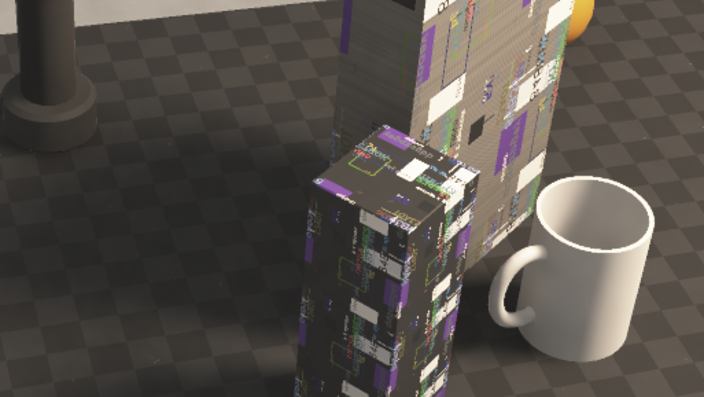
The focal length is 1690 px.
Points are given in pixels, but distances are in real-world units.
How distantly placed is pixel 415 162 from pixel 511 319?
0.644ft

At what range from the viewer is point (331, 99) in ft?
4.320

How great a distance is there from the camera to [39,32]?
118.4 centimetres

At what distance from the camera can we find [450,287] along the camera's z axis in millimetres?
982

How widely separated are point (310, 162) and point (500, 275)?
0.776ft

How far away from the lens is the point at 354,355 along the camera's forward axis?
973 millimetres

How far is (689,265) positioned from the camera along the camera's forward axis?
1196 mm

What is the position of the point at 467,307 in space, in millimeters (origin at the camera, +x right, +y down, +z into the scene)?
(78, 73, 1146)

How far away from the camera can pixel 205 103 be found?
1300mm

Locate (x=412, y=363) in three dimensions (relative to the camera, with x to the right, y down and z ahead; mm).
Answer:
(35, 96, 983)

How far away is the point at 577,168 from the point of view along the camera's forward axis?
4.178ft

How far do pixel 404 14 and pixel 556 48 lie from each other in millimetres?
202

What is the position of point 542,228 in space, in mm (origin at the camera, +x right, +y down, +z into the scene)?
(121, 19, 1070)

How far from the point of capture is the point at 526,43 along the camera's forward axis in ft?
3.546

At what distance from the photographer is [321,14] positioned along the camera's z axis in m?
1.407
